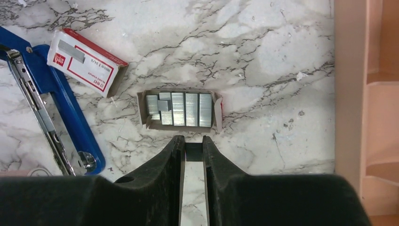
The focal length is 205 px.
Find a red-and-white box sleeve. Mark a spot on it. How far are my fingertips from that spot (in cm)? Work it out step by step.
Where the fingertips would meet: at (193, 140), depth ≈ 14.9 cm
Red-and-white box sleeve: at (87, 61), depth ≈ 19.3 cm
Forward = object depth - fingertip depth = 19.3 - 14.9 = 4.4 cm
Right of the fingertips ≈ -10.3 cm
Down from the fingertips ≈ -6.9 cm
Distance = √(forward² + right² + down²) = √(4.4² + (-10.3)² + (-6.9)²) = 13.2 cm
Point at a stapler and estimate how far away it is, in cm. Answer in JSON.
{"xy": [71, 117], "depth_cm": 21.8}
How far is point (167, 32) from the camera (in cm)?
19.3
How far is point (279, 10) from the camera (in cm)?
17.8
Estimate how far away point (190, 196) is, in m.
0.246
